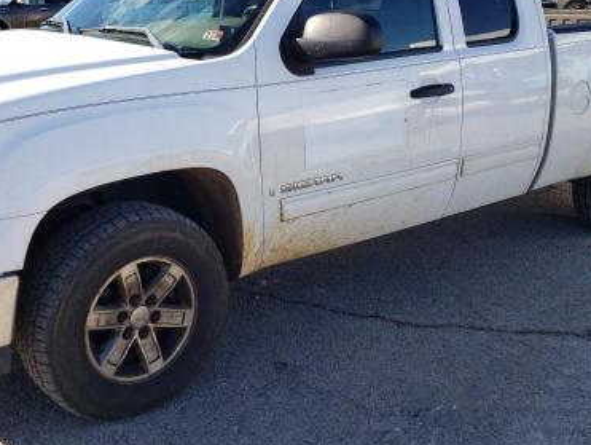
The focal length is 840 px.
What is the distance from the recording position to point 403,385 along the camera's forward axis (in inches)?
142

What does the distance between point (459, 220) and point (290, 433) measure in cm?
314

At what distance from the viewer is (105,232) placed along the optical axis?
2944mm

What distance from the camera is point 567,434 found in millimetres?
3266

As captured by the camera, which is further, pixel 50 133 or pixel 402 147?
pixel 402 147

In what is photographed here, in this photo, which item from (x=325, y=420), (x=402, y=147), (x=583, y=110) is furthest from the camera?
(x=583, y=110)

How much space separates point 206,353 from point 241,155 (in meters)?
0.81

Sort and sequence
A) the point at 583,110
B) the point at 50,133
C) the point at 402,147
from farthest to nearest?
the point at 583,110 > the point at 402,147 > the point at 50,133

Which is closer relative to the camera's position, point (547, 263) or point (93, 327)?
point (93, 327)

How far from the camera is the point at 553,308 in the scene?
4477 millimetres

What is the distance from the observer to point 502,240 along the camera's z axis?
5625 mm

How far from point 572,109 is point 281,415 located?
8.71 feet

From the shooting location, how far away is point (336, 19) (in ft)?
11.0

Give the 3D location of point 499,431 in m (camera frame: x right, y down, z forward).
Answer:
(0.76, 0.78, 3.27)

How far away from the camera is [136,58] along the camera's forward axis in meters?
3.23

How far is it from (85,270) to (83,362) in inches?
14.3

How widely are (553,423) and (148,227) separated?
170 cm

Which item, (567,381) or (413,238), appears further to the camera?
(413,238)

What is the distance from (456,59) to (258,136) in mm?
1279

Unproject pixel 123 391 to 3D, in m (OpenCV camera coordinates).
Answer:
(-0.65, 0.64, 3.19)

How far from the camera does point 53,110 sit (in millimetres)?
2787

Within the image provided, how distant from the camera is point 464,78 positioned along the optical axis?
4166mm

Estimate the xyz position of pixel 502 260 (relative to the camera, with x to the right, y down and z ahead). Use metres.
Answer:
(1.24, 0.23, 5.22)
